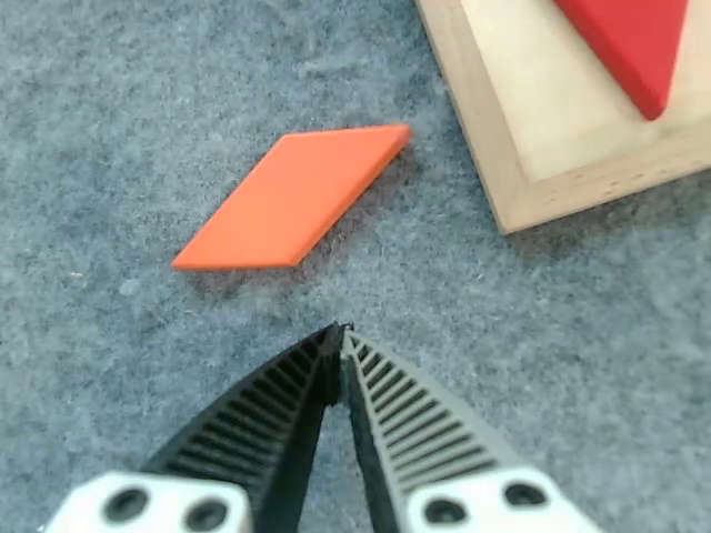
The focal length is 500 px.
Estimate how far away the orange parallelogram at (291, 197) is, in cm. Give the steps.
Actual size ≈ 2.6 cm
Edge pixels: (257, 166), (327, 230)
Apparent size = √((327 - 257)² + (230 - 166)²) = 95 px
Distance from the camera = focal length · actual size / apparent size = 500 · 2.6 / 95 = 13.7 cm
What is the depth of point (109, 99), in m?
0.154
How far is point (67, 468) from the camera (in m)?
0.147
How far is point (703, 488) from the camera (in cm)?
11.7
